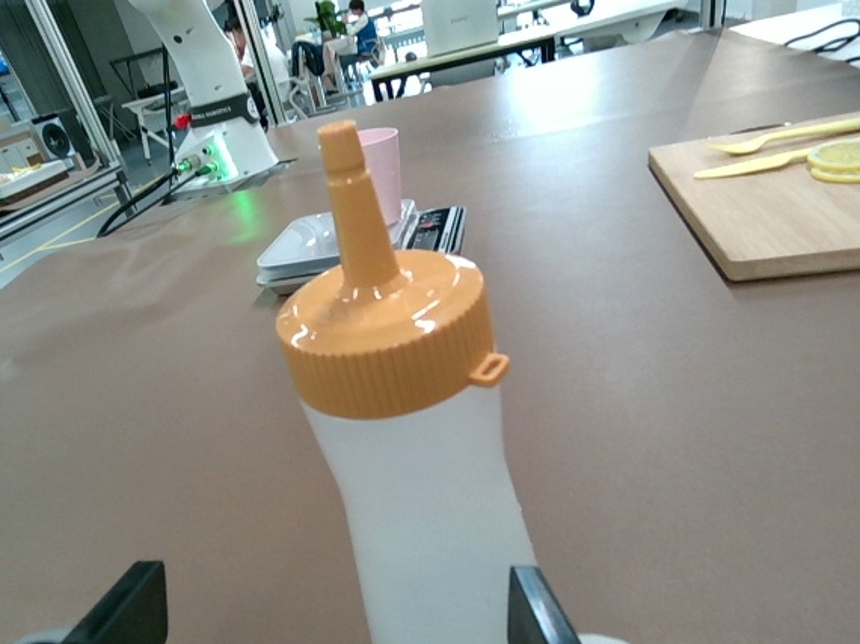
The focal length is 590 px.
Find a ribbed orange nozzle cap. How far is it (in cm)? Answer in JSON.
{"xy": [385, 335], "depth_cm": 12.5}
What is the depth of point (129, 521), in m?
0.343
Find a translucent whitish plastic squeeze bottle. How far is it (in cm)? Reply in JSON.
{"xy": [399, 370], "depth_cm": 12.7}
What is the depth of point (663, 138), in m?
0.755
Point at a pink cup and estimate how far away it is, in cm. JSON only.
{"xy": [379, 142], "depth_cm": 52.5}
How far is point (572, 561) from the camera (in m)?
0.250
